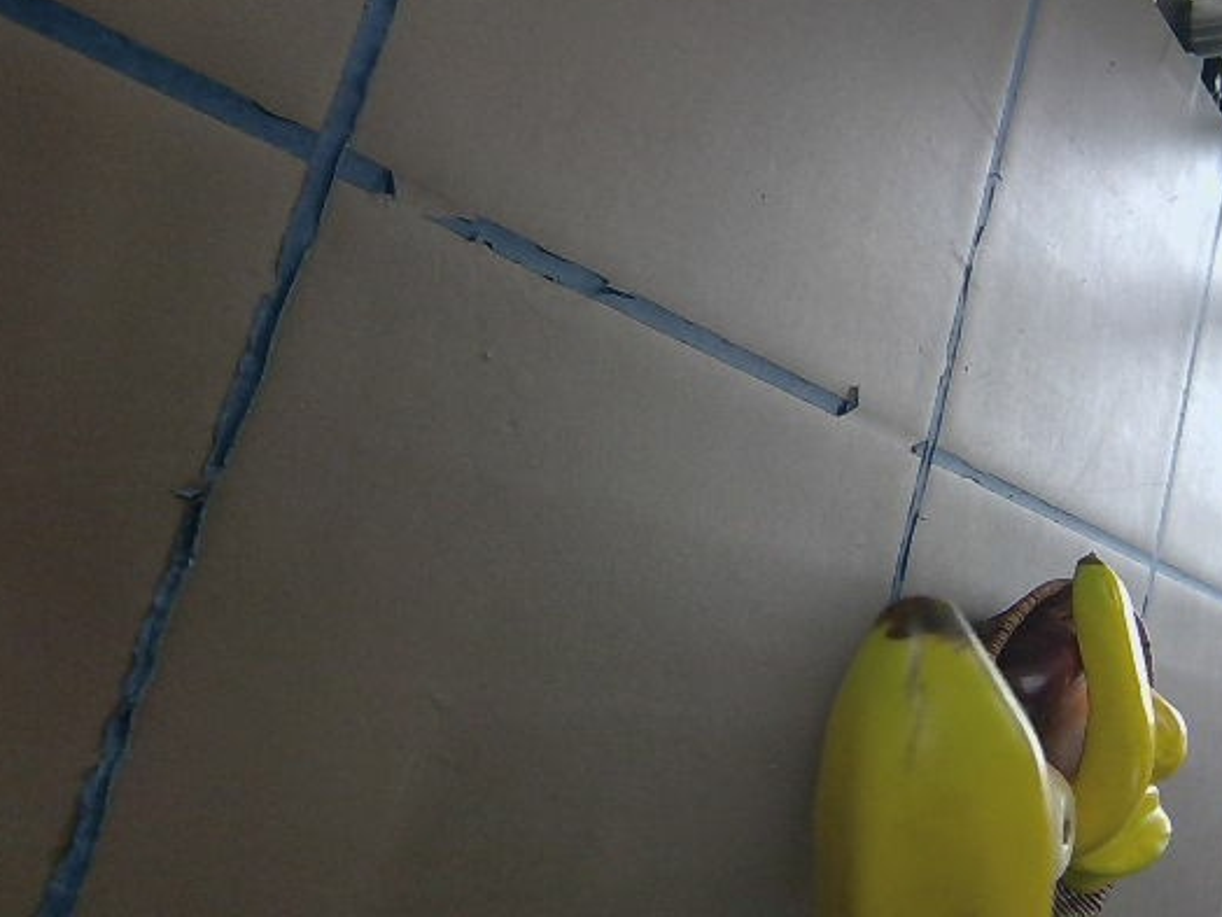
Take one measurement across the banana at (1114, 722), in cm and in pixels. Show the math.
Real span: about 15.2 cm
Opposite edges: (1114, 572), (1114, 834)
Span in pixels = 834 - 572 = 262 px
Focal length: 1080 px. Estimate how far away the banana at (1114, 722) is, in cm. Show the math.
Depth = focal length * real span / span in pixels = 1080 * 15.2 / 262 = 62.7 cm
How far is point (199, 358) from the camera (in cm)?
31.4
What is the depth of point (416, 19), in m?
0.358
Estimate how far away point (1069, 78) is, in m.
0.726
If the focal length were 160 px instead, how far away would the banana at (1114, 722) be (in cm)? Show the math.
Depth = focal length * real span / span in pixels = 160 * 15.2 / 262 = 9.3 cm
